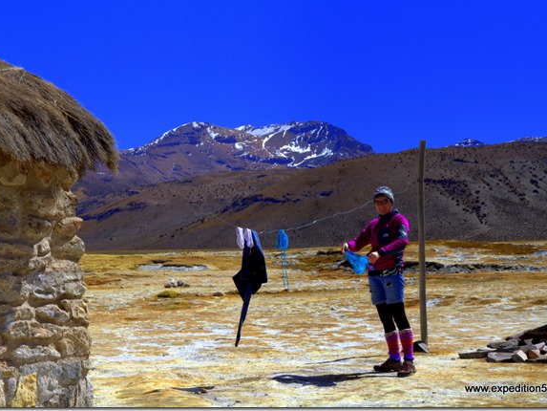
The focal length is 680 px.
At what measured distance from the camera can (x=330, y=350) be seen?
10.9 m

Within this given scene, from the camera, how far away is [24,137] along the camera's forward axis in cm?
559

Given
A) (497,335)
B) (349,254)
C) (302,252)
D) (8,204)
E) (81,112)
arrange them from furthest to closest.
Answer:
(302,252) → (497,335) → (349,254) → (81,112) → (8,204)

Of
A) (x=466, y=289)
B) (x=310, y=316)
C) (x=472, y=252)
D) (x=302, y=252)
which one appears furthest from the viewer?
(x=302, y=252)

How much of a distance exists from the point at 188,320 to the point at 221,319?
2.70 ft

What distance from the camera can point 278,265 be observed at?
49.4 meters

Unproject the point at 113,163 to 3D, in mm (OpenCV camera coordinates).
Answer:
(-1569, -406, 6707)

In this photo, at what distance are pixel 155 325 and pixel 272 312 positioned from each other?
163 inches

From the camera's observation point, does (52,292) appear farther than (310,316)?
No

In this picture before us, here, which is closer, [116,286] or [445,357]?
[445,357]

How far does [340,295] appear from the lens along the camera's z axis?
23.4 m

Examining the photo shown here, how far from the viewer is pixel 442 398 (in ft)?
20.3

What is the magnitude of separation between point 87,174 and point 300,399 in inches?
116

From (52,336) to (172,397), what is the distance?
1.28 m

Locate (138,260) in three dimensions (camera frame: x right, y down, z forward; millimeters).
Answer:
(-11291, 4607, 57482)

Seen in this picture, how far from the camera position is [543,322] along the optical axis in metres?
13.6

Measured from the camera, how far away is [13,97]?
578 centimetres

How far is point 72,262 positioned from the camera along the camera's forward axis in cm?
602

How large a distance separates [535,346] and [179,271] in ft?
119

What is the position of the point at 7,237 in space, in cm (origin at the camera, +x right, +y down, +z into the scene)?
(-213, 26, 549)

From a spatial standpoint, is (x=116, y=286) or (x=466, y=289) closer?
(x=466, y=289)

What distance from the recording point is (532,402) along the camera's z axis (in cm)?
587

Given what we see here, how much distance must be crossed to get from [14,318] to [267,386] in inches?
106
